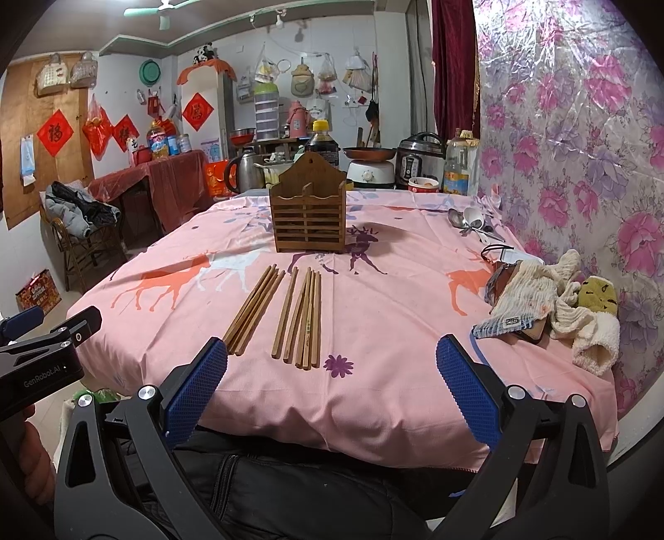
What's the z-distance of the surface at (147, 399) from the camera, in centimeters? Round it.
~6 cm
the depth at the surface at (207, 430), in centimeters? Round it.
~23 cm
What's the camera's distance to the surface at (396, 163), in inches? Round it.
~44 in
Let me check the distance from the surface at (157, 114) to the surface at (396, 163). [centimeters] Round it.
~301 cm
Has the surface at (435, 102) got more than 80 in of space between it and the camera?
no
